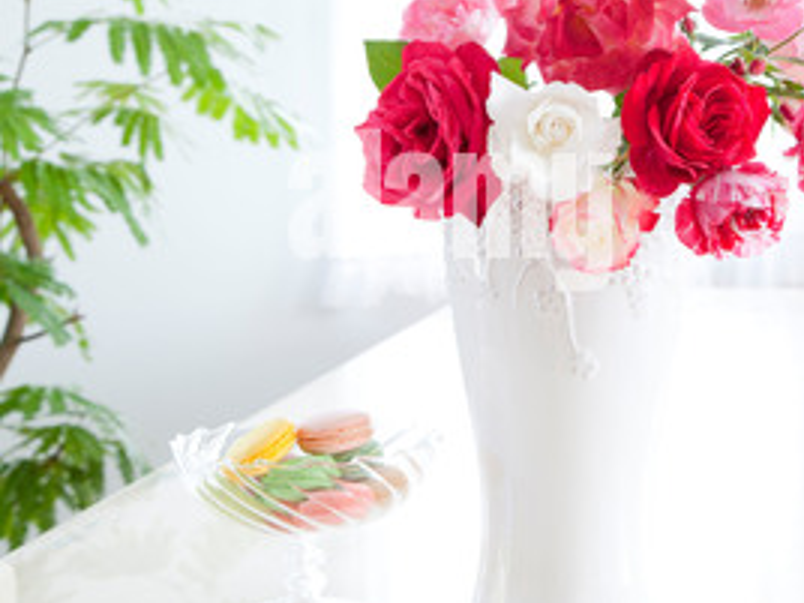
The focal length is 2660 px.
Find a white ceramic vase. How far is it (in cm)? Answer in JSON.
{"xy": [565, 439], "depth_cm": 145.9}
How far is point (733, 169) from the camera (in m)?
1.370
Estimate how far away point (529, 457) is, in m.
1.465
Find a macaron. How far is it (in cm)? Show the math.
Pixel: (334, 508)
Endpoints: (292, 523), (373, 496)
Size in pixels = √((373 − 292)² + (523 − 496)²) = 85 px
Real size ≈ 4.7 cm
Distance = focal length × real size ÷ size in pixels = 2660 × 4.7 ÷ 85 = 147.1 cm
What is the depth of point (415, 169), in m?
1.400
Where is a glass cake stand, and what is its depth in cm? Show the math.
Pixel: (304, 517)
Endpoints: (202, 502), (406, 499)
Size in pixels = √((406 − 202)² + (502 − 499)²) = 204 px
Real size ≈ 11.3 cm
Distance = focal length × real size ÷ size in pixels = 2660 × 11.3 ÷ 204 = 147.3 cm
